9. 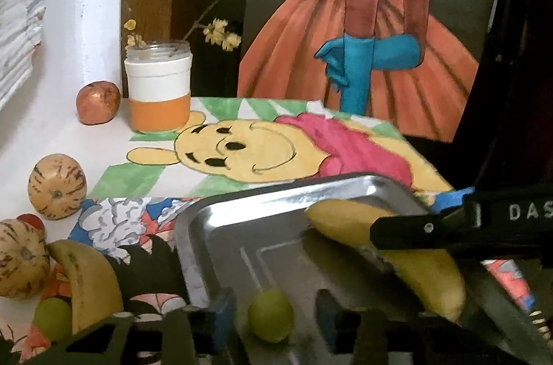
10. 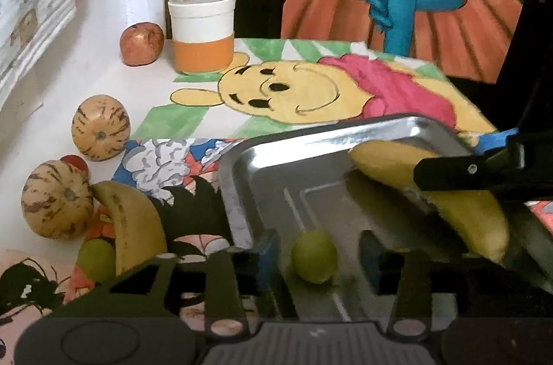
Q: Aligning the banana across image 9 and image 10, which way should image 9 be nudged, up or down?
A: up
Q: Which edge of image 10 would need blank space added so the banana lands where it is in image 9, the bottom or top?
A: top
